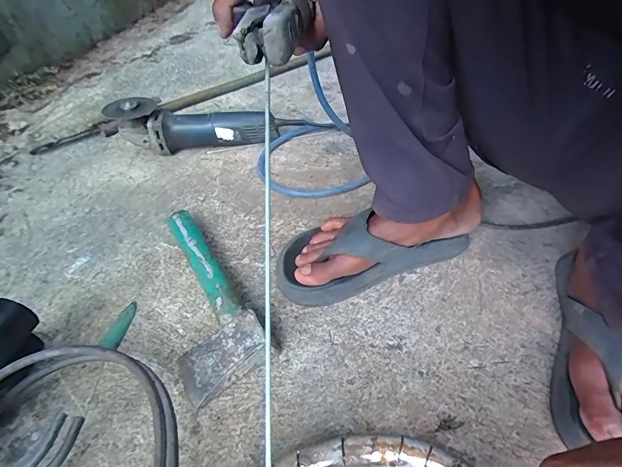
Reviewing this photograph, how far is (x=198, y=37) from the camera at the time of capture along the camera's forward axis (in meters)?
1.279

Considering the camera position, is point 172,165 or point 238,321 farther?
point 172,165

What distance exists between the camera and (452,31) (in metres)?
0.301

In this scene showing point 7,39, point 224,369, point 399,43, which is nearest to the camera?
point 399,43

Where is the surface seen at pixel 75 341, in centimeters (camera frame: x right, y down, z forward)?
(-26.1, 12.0, 43.7)

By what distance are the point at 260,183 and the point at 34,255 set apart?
0.329 meters

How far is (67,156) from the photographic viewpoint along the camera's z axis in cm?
74.6

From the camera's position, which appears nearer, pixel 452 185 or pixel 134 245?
pixel 452 185

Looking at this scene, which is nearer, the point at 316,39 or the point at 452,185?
the point at 316,39

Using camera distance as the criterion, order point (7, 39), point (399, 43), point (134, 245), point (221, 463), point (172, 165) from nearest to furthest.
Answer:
point (399, 43) < point (221, 463) < point (134, 245) < point (172, 165) < point (7, 39)

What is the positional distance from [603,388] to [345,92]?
0.323 metres

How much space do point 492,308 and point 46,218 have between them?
0.642 metres

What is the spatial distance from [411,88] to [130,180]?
0.525m

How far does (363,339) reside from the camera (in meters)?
0.403

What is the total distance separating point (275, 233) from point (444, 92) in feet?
0.953

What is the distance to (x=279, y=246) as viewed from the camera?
20.46 inches

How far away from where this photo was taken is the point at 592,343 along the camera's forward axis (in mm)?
318

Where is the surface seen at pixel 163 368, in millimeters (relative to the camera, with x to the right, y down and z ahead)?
(-151, 139, 401)

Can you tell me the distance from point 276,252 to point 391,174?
0.215 m

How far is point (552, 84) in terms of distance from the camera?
320 mm

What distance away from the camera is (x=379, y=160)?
13.68 inches

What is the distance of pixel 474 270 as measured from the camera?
45.6cm

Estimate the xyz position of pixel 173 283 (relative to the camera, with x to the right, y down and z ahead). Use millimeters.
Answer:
(-171, 62, 484)
